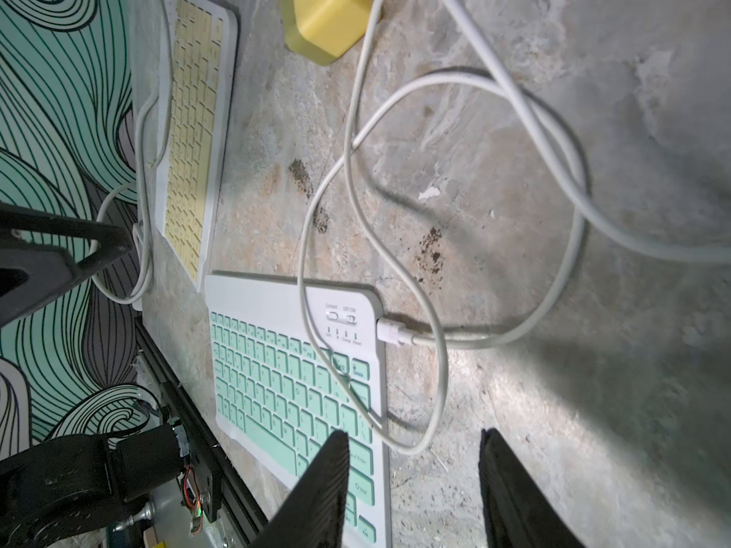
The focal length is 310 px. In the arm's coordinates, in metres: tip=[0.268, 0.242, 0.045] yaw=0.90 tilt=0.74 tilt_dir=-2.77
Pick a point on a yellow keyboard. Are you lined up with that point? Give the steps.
Yellow keyboard: at (197, 27)
Spot straight below the gripper: (480, 386)
Gap right in the image ≈ -0.273 m
Gap up in the image ≈ 0.229 m
Image right, in the arm's axes = (cos(yaw), sin(yaw)) = (cos(0.90), sin(0.90)) = (0.622, 0.783)
Image up, in the arm's axes = (-sin(yaw), cos(yaw)) = (-0.783, 0.622)
Move = gap right × image right + gap up × image up = -0.273 × (0.622, 0.783) + 0.229 × (-0.783, 0.622) = (-0.349, -0.071) m
Goal = tip + move = (0.268, 0.242) + (-0.349, -0.071) = (-0.081, 0.171) m
Length of the move = √((-0.349)² + (-0.071)²) = 0.356 m
Lined up (within 0.02 m)? 0.356 ≥ 0.02, so no
